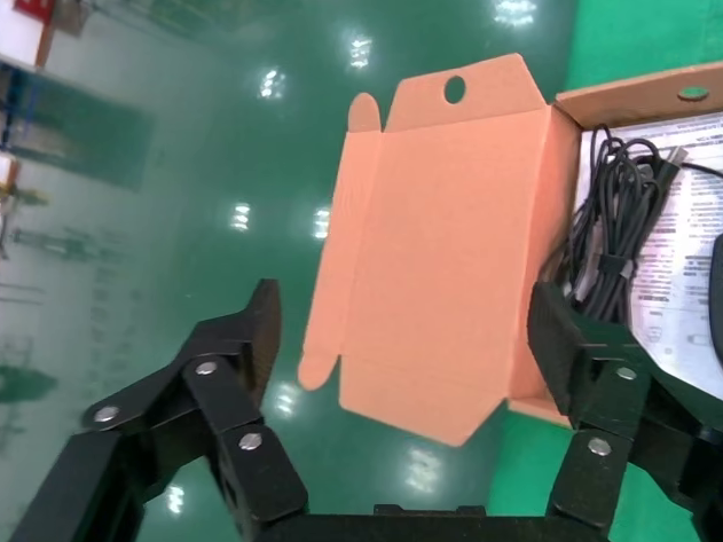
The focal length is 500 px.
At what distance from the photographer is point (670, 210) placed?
34.2 cm

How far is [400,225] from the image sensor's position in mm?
467

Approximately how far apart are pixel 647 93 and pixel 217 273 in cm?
60.6

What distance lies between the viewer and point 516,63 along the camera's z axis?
1.325ft

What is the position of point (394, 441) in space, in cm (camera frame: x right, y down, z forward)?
(3.2, 16.0, 46.4)

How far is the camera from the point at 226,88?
841mm

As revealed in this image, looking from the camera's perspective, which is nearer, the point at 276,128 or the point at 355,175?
the point at 355,175

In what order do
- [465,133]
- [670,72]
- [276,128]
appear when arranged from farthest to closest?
[276,128], [465,133], [670,72]

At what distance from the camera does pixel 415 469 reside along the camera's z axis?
444 millimetres

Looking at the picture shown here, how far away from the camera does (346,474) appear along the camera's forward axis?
0.503 metres

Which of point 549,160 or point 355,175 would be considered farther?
point 355,175

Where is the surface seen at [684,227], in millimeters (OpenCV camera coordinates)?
(222, -30, 333)

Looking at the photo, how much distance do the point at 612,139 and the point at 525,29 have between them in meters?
0.145

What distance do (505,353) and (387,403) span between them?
4.98 inches

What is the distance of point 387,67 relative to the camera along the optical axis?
21.74 inches

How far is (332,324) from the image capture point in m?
0.510

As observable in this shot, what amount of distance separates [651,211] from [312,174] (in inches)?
15.49

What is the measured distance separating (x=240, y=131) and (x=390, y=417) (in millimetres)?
530

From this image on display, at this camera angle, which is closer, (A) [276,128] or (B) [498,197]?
(B) [498,197]

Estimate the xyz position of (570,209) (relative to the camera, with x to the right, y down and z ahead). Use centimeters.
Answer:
(16.7, -5.0, 39.3)

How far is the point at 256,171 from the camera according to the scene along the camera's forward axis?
2.366 ft

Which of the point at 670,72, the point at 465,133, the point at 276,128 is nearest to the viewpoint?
the point at 670,72

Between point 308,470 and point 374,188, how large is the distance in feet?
1.016
